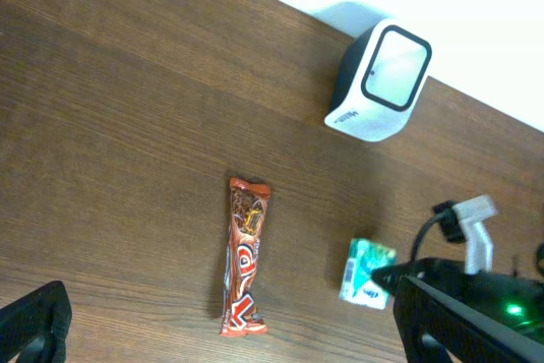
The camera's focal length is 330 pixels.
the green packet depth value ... 41cm
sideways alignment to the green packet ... right by 17cm
